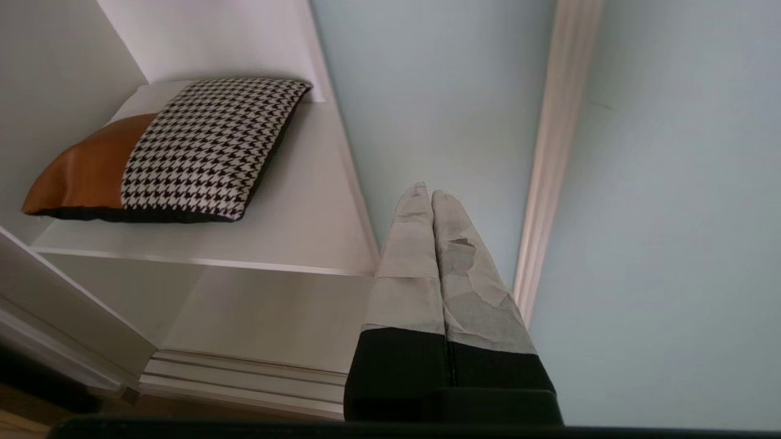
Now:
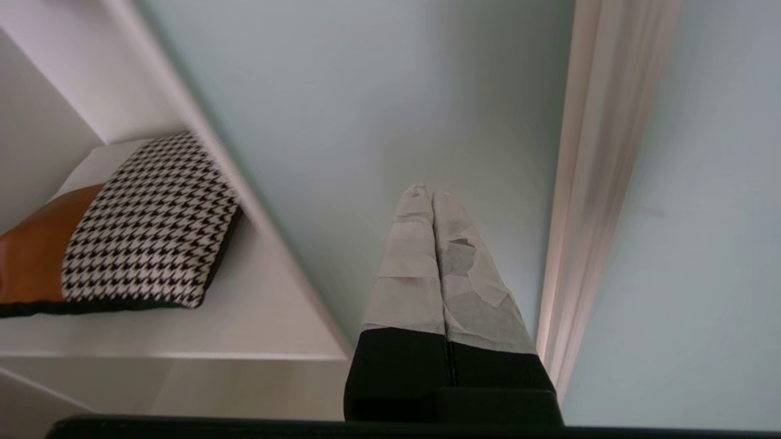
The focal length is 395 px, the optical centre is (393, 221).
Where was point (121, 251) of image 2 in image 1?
[174, 169]
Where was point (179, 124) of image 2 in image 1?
[222, 70]
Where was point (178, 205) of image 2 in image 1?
[224, 135]
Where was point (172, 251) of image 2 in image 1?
[219, 172]
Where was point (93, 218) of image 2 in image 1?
[149, 140]
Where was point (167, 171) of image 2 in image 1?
[214, 107]
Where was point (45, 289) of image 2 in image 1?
[105, 196]
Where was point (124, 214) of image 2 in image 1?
[177, 139]
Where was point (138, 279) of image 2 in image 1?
[187, 193]
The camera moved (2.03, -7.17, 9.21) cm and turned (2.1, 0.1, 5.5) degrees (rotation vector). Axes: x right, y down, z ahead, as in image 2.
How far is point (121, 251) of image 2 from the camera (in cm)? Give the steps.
In image 1: (174, 169)
Lens distortion: small
Without the rotation = (174, 169) rotated by (-2.1, -0.1, -5.5) degrees = (171, 205)
Shift in x = 171 - 121 = 50 px
Pixels from centre = 171 - 393 = -222 px
Depth = (focal length * move right - pixels from centre * move ahead) / shift = (395 * 2.03 - (-222) * 9.21) / 50 = (801.85 - (-2044.62)) / 50 = 2846.47 / 50 = 56.9 cm
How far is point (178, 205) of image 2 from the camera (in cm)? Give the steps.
In image 1: (224, 135)
Lens distortion: small
Without the rotation = (224, 135) rotated by (-2.1, -0.1, -5.5) degrees = (218, 166)
Shift in x = 218 - 178 = 40 px
Pixels from centre = 218 - 393 = -175 px
Depth = (focal length * move right - pixels from centre * move ahead) / shift = (395 * 2.03 - (-175) * 9.21) / 40 = (801.85 - (-1611.75)) / 40 = 2413.6 / 40 = 60.3 cm
